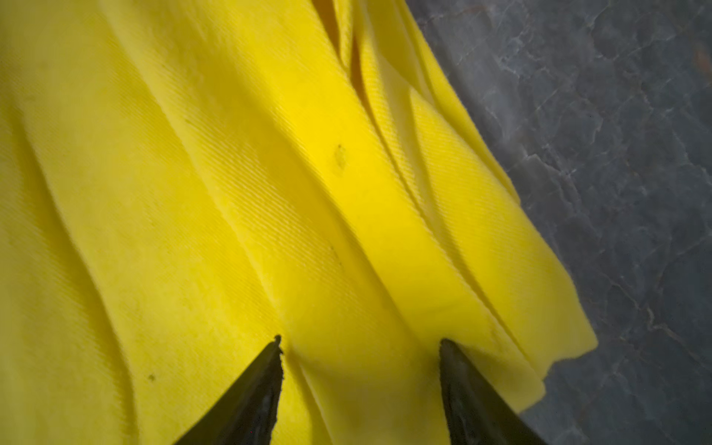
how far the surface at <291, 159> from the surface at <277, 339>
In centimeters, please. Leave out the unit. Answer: 6.9
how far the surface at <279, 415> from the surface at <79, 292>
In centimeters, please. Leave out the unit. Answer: 9.9
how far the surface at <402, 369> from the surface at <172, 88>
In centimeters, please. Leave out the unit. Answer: 13.3
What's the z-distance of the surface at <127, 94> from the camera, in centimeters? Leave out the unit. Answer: 10.5
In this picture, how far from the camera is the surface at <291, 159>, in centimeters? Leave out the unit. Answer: 9.8
